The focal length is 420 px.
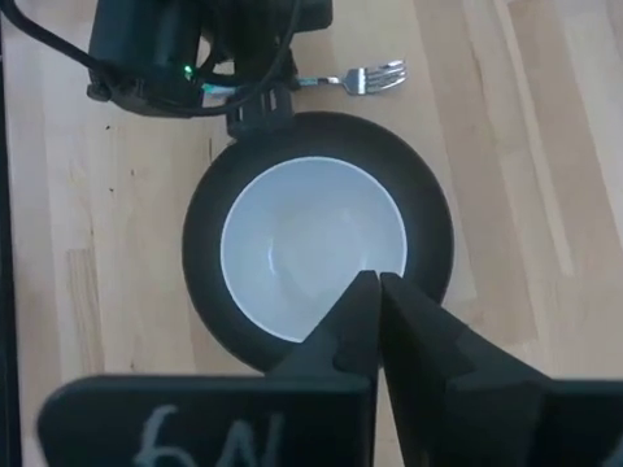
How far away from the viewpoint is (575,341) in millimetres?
376

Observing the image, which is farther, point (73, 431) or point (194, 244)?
point (194, 244)

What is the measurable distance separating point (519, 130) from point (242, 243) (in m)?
0.294

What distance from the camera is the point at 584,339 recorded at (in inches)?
14.78

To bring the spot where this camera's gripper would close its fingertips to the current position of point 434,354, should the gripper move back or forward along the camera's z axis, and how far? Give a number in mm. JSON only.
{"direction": "back", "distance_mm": 43}

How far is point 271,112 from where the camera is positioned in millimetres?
333

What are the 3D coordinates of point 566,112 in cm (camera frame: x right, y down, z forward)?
(25.6, -12.2, 40.6)

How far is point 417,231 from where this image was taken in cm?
35.6

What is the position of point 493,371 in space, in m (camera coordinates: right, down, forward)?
(0.026, 0.020, 0.059)

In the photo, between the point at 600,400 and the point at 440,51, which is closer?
the point at 600,400

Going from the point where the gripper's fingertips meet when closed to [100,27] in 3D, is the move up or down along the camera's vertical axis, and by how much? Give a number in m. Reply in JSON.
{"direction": "up", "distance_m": 0.133}

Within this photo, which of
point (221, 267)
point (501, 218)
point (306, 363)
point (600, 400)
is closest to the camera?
point (600, 400)

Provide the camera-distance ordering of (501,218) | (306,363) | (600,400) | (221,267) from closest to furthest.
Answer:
1. (600,400)
2. (306,363)
3. (221,267)
4. (501,218)

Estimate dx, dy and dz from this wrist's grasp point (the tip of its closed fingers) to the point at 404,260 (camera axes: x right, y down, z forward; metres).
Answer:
(0.056, 0.002, 0.220)

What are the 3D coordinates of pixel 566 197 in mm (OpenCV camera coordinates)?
(248, -35, 395)

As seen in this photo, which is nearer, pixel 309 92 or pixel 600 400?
pixel 600 400

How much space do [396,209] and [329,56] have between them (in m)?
0.215

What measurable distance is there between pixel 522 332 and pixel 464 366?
375 mm

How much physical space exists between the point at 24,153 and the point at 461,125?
1.556ft

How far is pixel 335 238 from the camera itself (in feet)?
1.267

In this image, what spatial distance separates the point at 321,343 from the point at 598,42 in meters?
0.497

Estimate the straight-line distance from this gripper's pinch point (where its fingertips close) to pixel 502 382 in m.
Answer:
0.053

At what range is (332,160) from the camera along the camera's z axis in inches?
13.60

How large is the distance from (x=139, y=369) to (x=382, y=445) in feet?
0.812

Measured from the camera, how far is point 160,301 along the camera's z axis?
1.427 ft

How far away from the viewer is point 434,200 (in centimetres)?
37.0

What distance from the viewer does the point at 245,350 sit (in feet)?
1.209
